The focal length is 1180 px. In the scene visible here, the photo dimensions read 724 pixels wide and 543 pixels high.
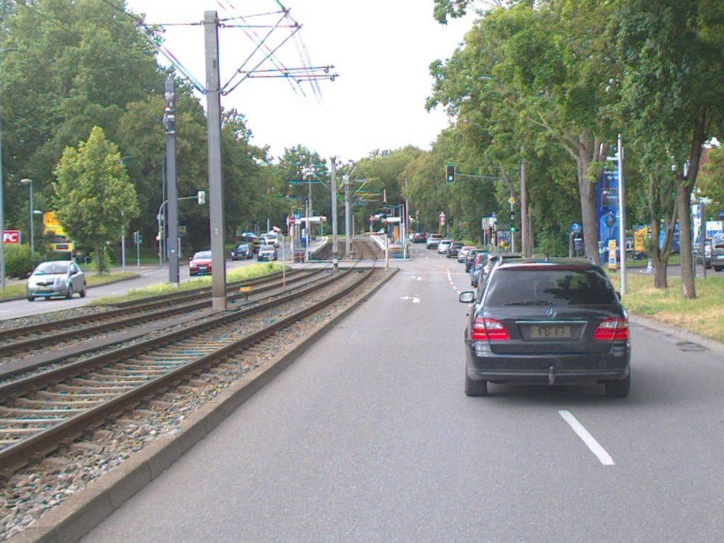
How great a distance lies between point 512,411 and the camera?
37.9 ft

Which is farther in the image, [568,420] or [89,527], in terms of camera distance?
[568,420]

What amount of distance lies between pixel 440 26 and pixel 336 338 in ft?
89.9

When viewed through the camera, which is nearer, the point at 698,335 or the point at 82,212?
the point at 698,335

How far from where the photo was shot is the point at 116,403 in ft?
40.6

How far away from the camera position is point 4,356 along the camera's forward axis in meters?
18.4

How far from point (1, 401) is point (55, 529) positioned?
6.45m

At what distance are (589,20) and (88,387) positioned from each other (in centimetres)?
1881

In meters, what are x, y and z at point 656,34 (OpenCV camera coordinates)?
(5.16, -3.97, 20.29)

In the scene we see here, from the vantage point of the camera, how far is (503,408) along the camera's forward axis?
39.1 ft

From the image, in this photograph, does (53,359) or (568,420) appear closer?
(568,420)

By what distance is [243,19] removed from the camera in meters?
30.6

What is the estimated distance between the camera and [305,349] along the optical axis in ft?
60.0

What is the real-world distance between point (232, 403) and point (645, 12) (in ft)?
43.1

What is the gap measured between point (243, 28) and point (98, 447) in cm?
2356

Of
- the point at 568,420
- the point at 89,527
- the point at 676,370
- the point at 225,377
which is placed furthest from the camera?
the point at 676,370

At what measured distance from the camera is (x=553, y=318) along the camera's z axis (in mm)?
11546

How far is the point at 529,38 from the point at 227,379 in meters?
16.0

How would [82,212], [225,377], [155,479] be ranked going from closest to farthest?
1. [155,479]
2. [225,377]
3. [82,212]

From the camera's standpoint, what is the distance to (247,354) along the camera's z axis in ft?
57.7

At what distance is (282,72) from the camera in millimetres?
30558

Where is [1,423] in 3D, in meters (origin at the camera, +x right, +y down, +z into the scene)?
(-3.27, 1.32, 11.15)

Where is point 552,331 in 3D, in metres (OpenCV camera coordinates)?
(1.89, 0.57, 11.55)
